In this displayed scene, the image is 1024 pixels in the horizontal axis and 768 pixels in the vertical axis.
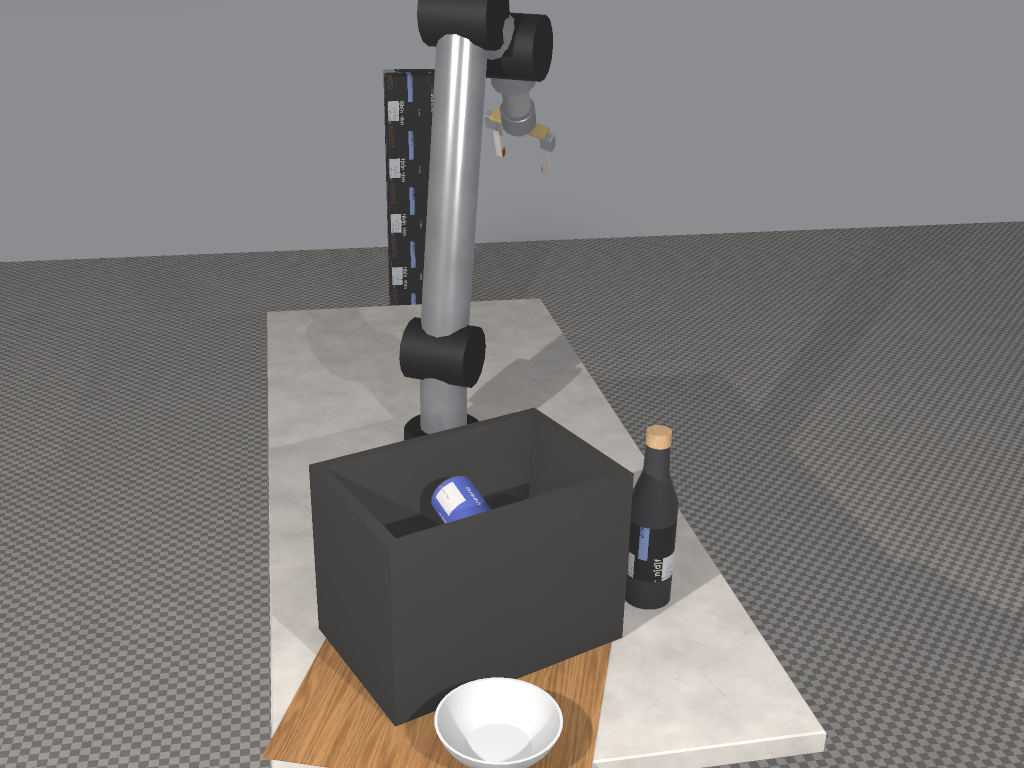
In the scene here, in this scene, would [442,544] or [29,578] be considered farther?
[29,578]

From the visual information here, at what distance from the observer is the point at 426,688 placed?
119.8 centimetres

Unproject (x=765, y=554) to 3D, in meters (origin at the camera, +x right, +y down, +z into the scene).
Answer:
(0.716, 0.481, 3.200)

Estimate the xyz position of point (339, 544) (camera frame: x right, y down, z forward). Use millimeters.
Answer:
(-187, 174, 1226)

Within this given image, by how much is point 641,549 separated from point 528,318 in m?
1.020

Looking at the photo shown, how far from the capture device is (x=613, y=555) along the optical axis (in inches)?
50.50

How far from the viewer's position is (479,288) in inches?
206.56

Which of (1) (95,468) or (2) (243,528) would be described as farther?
(1) (95,468)

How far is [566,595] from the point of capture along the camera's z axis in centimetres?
126.4

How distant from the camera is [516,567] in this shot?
1.207 m

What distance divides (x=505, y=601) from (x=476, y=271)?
433.2 centimetres

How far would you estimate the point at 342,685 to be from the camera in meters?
1.253

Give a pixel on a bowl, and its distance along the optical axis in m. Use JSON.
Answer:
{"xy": [498, 723], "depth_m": 1.195}

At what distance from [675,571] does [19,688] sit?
1.824m

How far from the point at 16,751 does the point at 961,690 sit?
7.007 ft

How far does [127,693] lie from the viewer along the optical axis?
260.6 cm

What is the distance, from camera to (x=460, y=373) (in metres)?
1.676

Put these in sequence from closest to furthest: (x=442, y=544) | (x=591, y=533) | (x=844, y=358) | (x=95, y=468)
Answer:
1. (x=442, y=544)
2. (x=591, y=533)
3. (x=95, y=468)
4. (x=844, y=358)
